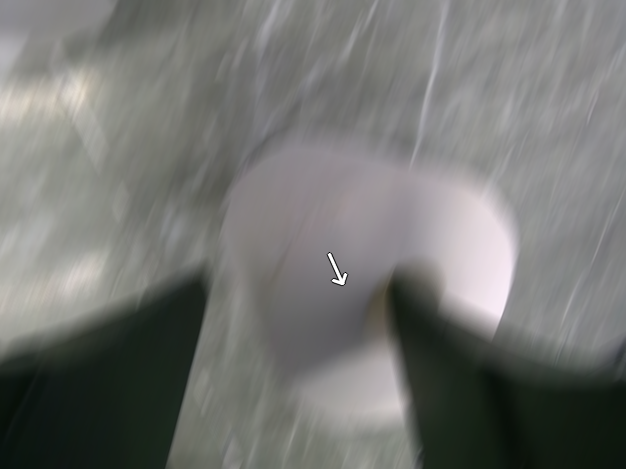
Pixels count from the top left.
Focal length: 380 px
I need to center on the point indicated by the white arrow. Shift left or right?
right

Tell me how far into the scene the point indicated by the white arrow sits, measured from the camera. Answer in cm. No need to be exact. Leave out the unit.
13

